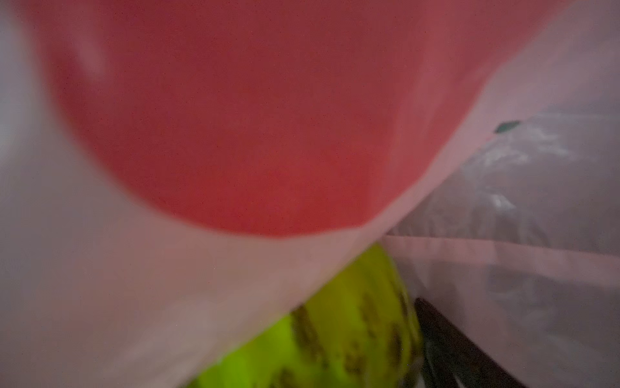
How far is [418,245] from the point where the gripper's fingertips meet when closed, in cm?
5.7

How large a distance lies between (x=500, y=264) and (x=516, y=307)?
0.051ft

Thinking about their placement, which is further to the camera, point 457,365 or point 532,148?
point 532,148

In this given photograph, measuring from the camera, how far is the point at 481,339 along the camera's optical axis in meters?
0.09

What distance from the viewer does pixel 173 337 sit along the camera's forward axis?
7.3 cm

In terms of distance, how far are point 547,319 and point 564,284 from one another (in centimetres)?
1.4

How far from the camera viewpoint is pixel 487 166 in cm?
9.0

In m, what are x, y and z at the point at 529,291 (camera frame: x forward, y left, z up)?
(0.083, -0.085, -0.037)

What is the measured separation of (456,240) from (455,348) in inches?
1.60

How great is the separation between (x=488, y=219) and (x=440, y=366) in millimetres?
55

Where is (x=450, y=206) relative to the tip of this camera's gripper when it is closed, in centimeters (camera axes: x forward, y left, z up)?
(-0.1, -6.3, 4.3)

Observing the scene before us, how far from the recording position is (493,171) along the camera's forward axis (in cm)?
8.9

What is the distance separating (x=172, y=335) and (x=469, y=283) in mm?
114

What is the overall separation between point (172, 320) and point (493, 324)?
5.30 inches

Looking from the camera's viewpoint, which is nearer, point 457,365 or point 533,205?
point 457,365

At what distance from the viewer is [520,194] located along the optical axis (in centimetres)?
8.5

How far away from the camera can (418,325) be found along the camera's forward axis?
81 mm

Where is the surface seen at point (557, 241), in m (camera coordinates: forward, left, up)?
(0.081, -0.094, -0.018)

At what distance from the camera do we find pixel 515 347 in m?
0.08

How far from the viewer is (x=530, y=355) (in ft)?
0.27

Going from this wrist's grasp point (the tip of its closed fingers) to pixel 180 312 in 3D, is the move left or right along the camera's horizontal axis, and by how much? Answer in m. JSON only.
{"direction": "left", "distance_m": 0.056}

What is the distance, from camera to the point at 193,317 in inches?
3.31

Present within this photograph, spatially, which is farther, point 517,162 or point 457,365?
point 517,162

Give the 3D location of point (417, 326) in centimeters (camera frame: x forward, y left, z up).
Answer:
(8.1, -4.2, -4.8)
